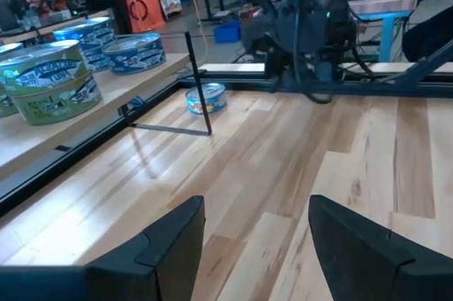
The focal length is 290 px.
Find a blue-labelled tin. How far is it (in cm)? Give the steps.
Location: (134, 53)
Endpoints: (109, 61), (162, 46)
Size in pixels = sqrt((162 - 109)**2 + (61 - 46)**2) = 55 px
Actual size ~ 7.6 cm
Distance = focal length * actual size / size in pixels = 290 * 7.6 / 55 = 40.1 cm
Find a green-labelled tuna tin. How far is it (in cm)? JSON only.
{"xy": [33, 69], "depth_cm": 26.4}
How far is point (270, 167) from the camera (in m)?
0.418
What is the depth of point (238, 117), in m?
0.564
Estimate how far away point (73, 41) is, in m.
0.304
